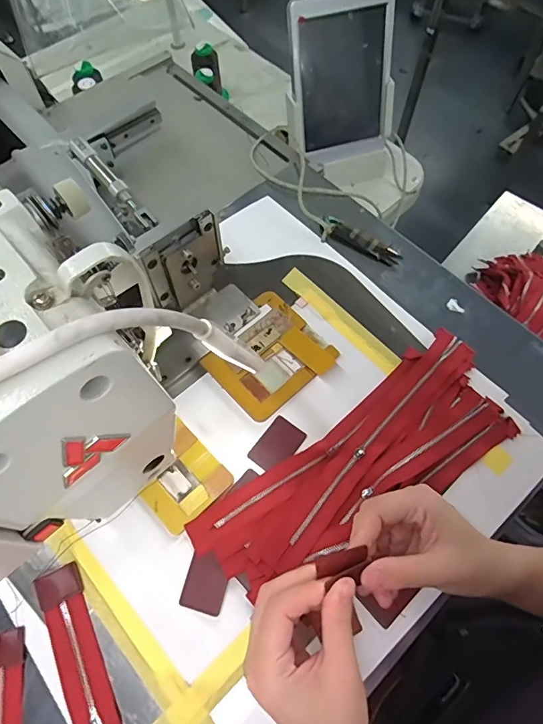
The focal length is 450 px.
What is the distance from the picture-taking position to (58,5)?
785 millimetres

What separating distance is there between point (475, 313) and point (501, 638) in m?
0.318

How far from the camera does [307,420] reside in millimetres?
438

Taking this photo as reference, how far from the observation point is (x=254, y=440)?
0.429m

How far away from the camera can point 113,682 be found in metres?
0.347

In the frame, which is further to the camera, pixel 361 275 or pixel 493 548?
pixel 361 275

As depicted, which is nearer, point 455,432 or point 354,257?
point 455,432

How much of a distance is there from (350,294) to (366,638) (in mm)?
331

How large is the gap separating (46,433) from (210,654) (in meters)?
0.262

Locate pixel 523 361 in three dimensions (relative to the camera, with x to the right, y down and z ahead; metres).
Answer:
(0.267, -0.001, 0.477)

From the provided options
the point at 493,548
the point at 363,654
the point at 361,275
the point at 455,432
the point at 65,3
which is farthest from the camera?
the point at 65,3

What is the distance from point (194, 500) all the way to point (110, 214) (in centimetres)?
28.2

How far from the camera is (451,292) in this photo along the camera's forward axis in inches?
19.77

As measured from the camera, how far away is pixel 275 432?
0.434 metres

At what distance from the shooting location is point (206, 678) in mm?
348

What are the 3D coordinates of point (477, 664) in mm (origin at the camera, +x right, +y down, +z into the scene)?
(179, 263, 389)

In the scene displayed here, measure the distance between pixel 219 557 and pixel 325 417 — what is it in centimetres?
16.0

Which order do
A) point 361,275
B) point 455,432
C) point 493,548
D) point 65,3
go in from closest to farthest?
1. point 493,548
2. point 455,432
3. point 361,275
4. point 65,3

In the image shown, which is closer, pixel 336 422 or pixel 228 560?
pixel 228 560

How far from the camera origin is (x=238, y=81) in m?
0.877

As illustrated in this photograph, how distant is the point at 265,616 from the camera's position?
0.891 ft

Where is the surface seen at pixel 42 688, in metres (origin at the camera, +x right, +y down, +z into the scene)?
(-0.177, 0.252, 0.344)

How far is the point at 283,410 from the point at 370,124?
51.5 centimetres
